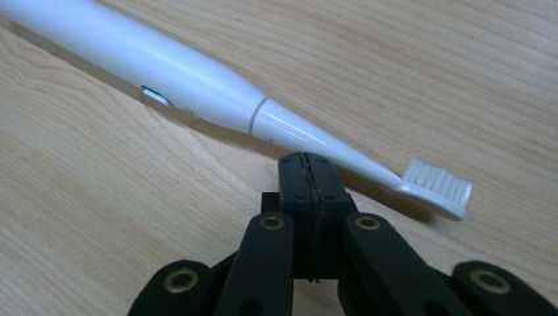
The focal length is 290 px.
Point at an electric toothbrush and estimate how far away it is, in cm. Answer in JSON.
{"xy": [198, 82], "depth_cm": 11.2}
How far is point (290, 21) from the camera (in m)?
0.14
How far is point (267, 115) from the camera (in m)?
0.09
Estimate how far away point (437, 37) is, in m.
0.13
